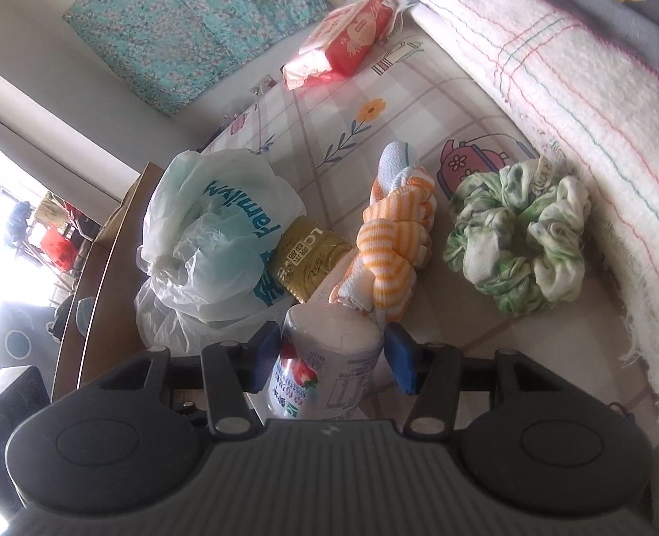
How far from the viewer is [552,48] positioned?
13.7 cm

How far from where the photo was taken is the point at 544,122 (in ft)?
0.491

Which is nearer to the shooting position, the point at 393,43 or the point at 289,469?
the point at 289,469

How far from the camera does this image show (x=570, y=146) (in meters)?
0.134

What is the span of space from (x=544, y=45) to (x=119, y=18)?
7.025ft

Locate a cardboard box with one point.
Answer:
(104,265)

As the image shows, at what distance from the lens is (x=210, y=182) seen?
1.002 ft

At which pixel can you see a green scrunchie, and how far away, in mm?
[516,243], 147 mm

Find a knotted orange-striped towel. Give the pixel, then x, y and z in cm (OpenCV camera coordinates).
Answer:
(392, 247), at (3.4, -1.1, 17.9)

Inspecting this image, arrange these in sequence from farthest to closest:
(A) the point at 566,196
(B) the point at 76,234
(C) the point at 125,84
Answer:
(B) the point at 76,234 → (C) the point at 125,84 → (A) the point at 566,196

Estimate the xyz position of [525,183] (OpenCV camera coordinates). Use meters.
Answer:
(0.100, -0.042, 0.143)

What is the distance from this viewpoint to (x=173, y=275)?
0.871 feet

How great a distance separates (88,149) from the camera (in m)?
1.313

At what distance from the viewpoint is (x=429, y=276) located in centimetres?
20.0

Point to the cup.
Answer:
[326,371]

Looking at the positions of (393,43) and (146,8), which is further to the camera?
(146,8)

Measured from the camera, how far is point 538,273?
0.128 metres

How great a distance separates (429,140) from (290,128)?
0.241 meters

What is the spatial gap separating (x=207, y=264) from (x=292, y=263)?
2.65 inches

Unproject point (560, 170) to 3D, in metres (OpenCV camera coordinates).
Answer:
(0.132, -0.054, 0.149)

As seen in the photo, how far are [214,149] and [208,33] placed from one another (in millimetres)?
1405
